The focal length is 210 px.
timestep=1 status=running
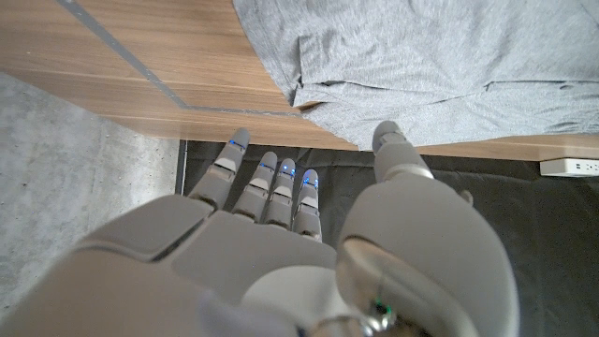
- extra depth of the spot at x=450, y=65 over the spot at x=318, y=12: 5.9 cm
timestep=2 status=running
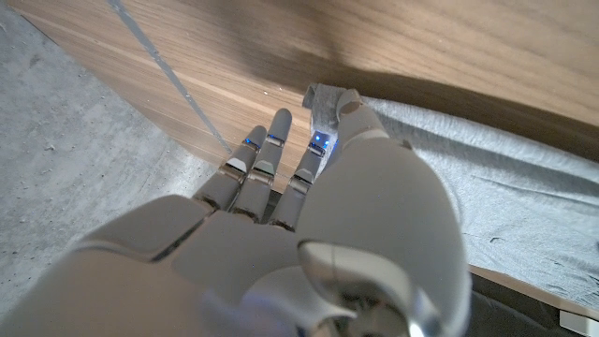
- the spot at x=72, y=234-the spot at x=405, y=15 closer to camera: the spot at x=405, y=15
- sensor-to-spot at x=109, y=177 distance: 45.1 cm
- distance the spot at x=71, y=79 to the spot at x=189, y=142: 23.4 cm
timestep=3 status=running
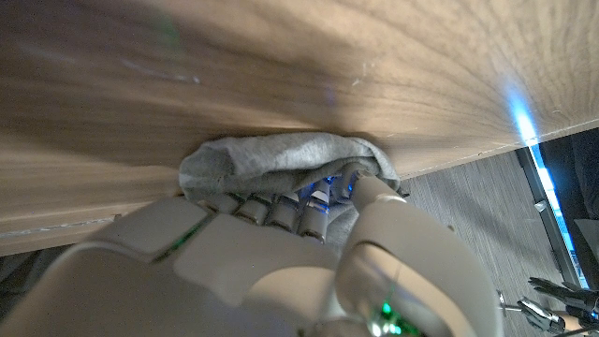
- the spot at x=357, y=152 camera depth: 12.5 cm
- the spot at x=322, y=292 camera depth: 5.7 cm
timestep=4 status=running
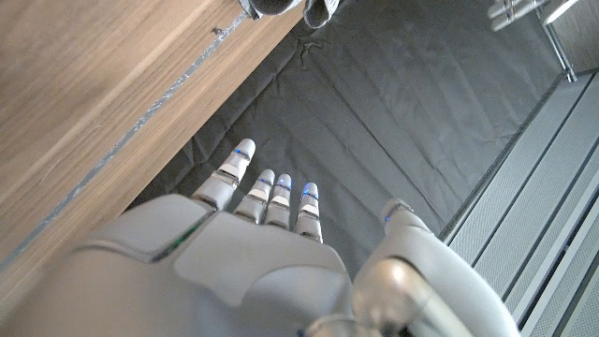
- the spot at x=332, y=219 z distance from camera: 61.9 cm
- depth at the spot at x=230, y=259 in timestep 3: 6.1 cm
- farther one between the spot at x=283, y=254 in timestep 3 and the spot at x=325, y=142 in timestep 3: the spot at x=325, y=142 in timestep 3
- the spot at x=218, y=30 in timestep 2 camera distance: 16.5 cm
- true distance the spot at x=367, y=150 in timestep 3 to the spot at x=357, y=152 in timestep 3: 0.8 cm
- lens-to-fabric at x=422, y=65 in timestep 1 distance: 23.2 cm
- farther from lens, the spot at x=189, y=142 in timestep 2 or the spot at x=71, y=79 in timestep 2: the spot at x=189, y=142 in timestep 2
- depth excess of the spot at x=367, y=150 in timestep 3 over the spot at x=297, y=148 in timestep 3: 2.6 cm
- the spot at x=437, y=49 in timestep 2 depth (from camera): 11.8 cm
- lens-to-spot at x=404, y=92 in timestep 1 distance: 28.4 cm
